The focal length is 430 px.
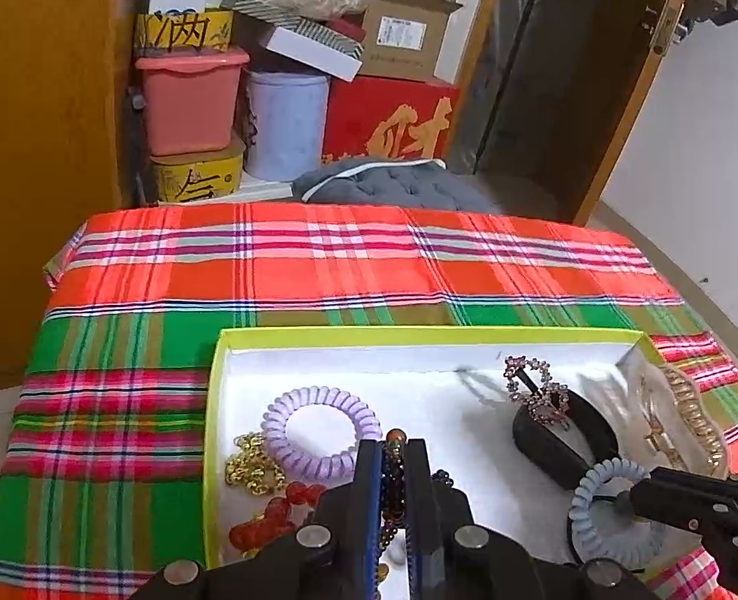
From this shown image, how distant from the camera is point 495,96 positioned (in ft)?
5.407

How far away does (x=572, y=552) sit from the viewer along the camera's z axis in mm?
163

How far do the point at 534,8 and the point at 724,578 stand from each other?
6.334 ft

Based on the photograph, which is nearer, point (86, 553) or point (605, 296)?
point (86, 553)

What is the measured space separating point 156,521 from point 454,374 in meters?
0.175

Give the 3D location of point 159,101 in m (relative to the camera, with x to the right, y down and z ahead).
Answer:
(-0.395, -0.380, 0.679)

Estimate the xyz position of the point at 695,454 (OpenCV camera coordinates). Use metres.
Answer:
(0.178, 0.081, 0.174)

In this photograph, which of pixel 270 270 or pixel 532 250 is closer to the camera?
pixel 270 270

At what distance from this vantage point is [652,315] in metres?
0.347

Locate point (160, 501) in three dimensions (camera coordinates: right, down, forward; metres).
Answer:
(-0.092, 0.084, 0.155)

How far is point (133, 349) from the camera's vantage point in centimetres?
21.3

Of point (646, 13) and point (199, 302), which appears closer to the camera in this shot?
point (199, 302)

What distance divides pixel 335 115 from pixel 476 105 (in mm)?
924

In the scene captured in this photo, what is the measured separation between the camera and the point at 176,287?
0.845ft

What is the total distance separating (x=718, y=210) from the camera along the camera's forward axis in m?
1.299

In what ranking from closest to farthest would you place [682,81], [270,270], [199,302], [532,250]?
[199,302]
[270,270]
[532,250]
[682,81]

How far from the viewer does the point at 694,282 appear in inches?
57.04

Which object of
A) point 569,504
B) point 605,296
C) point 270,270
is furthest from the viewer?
point 605,296

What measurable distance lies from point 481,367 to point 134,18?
86.3 centimetres

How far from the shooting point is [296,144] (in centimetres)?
93.3

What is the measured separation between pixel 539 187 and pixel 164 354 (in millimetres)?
2118

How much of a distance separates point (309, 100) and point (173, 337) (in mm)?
790

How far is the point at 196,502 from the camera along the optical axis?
0.523 feet
